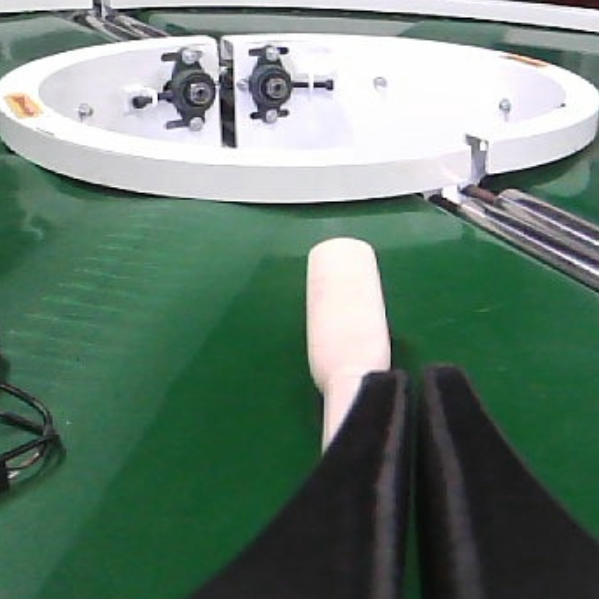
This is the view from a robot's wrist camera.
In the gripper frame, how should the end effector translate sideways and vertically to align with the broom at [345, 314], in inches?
The gripper should go 1.1 in to the left and 4.8 in down.
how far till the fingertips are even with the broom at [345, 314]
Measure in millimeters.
About 267 mm, forward only.
